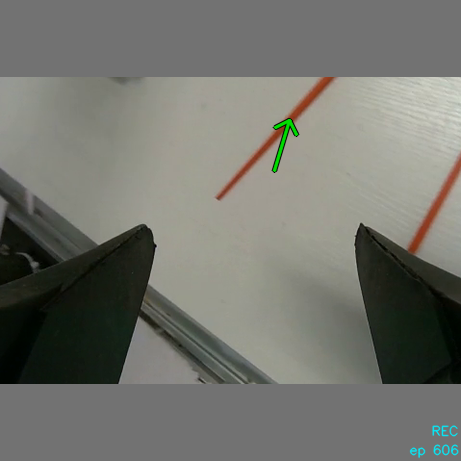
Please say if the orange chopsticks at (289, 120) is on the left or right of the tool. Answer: Right.
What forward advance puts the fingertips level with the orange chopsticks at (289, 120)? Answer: 17.4 cm.
